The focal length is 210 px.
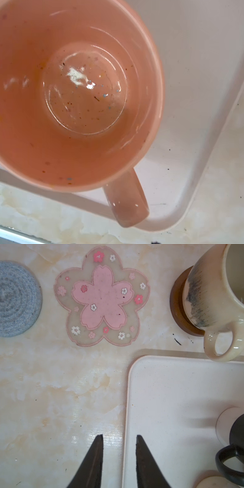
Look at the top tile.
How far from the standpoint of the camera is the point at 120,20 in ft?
0.306

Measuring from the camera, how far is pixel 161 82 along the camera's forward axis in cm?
9.1

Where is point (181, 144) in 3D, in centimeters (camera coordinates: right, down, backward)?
(5.6, 2.0, -19.7)

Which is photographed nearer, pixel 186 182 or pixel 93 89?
pixel 93 89

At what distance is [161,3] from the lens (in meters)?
0.180

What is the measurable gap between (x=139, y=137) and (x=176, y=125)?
0.330 ft

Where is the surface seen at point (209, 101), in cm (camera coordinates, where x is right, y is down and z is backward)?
(7.9, -1.7, -19.3)

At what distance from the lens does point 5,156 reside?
0.091m

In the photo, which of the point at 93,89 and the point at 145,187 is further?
the point at 145,187

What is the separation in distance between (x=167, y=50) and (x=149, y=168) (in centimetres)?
10.2

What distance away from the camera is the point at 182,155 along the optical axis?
0.198m

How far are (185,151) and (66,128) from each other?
4.40 inches

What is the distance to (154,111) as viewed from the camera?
0.094 m

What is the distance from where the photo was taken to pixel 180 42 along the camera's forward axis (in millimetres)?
185

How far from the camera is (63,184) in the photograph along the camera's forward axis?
9.1 centimetres

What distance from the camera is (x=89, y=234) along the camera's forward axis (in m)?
0.206

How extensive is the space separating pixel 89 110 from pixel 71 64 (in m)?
0.034

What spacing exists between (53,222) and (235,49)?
0.229 m

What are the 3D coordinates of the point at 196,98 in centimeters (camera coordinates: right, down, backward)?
(6.7, -1.9, -19.2)

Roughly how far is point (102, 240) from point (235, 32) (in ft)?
0.731
